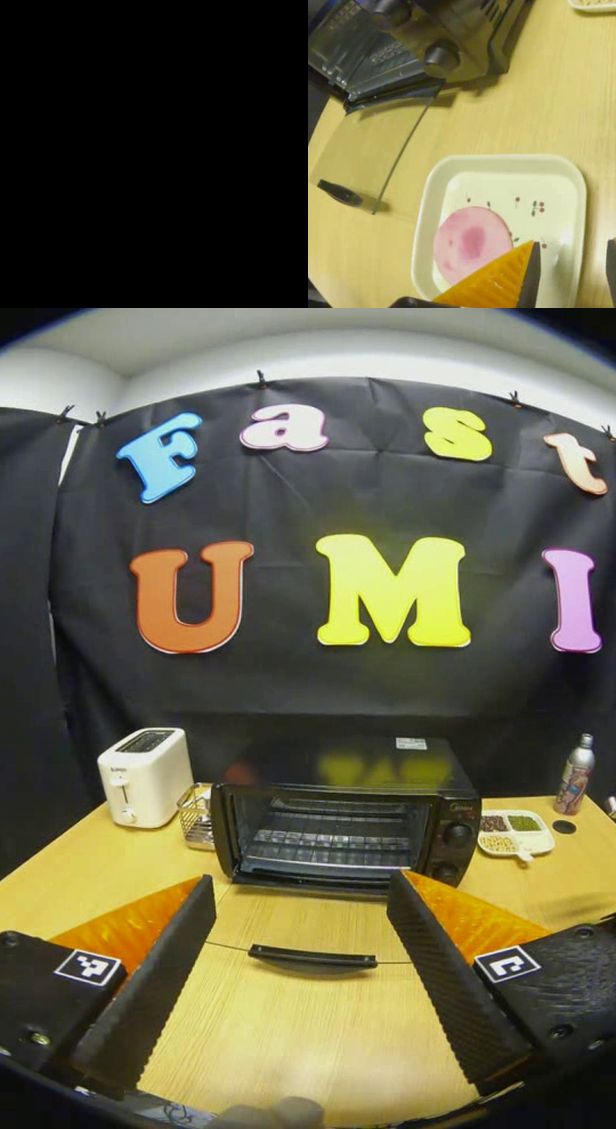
distance camera the food at column 470, row 243
A. 0.34 m
B. 0.20 m
C. 0.11 m
B.

distance camera the tray at column 565, row 186
A. 0.05 m
B. 0.09 m
C. 0.17 m
C.

distance camera the spot at pixel column 527, row 300
A. 0.94 m
B. 0.20 m
C. 0.44 m
D. 0.09 m
D.

distance camera the spot at pixel column 597, row 146
A. 0.17 m
B. 0.28 m
A.

distance camera the spot at pixel column 520, row 274
A. 0.66 m
B. 0.11 m
C. 0.36 m
D. 0.20 m
B.

